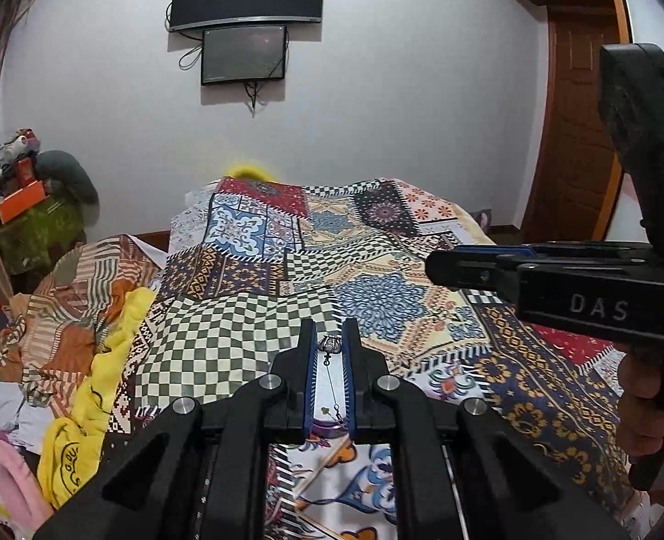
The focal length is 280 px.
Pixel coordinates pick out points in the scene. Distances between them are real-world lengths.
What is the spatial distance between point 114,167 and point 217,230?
1.181 meters

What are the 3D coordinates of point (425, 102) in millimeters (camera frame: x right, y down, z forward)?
(530, -936, 1321)

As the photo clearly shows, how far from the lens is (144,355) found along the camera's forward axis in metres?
0.302

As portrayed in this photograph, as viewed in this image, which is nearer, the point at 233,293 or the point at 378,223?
the point at 233,293

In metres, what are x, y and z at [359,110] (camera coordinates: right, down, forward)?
(0.145, -0.820, 1.286)

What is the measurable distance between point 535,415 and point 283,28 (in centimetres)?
148.1

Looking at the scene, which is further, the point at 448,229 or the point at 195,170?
the point at 195,170

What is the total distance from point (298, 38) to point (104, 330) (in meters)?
1.409

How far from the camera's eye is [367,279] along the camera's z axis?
41.7 centimetres

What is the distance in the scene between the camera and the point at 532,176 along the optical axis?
169.8 cm

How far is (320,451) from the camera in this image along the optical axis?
21.6 centimetres

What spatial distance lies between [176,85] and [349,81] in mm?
862

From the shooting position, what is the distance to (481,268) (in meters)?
0.116

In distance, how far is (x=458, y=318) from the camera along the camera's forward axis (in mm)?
313

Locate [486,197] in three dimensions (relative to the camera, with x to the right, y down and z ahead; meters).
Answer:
(1.131, -0.519, 1.799)

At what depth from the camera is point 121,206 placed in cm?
120.8

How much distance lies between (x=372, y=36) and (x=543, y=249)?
58.99 inches

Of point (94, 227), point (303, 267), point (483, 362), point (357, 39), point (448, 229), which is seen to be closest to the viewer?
point (483, 362)

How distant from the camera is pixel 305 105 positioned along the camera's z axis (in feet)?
3.989

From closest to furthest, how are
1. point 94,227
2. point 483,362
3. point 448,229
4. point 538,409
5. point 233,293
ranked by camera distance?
point 538,409, point 483,362, point 233,293, point 448,229, point 94,227

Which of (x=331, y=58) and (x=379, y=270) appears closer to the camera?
(x=379, y=270)

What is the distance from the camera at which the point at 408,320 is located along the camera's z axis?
337mm

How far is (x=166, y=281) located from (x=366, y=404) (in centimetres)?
50.5
